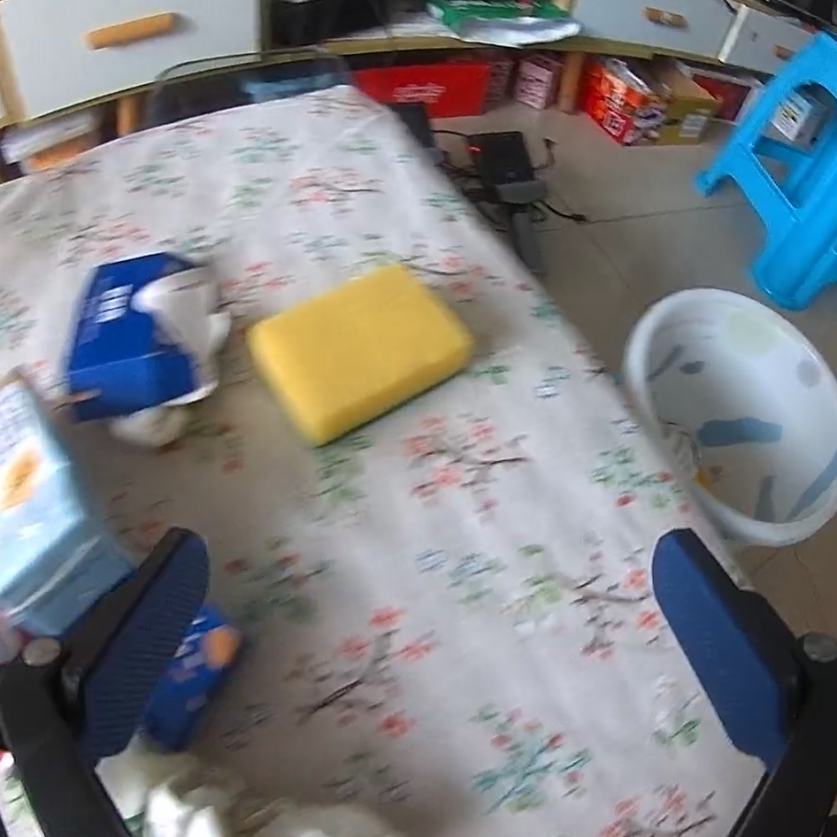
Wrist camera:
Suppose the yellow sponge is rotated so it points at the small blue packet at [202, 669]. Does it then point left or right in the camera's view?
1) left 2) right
1
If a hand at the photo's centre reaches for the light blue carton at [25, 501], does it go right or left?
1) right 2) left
2
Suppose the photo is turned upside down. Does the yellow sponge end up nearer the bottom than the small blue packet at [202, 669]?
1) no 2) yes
2
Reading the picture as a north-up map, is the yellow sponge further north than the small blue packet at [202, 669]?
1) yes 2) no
1
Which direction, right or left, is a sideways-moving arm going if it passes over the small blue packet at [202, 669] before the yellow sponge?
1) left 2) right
2
